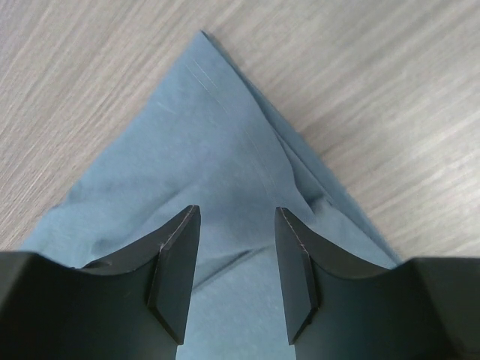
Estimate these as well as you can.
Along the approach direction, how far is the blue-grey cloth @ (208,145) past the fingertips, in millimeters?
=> 67
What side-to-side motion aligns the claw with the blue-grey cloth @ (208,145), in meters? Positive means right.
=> -0.020
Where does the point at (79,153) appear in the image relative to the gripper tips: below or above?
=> above
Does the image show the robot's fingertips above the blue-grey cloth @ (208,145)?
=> no
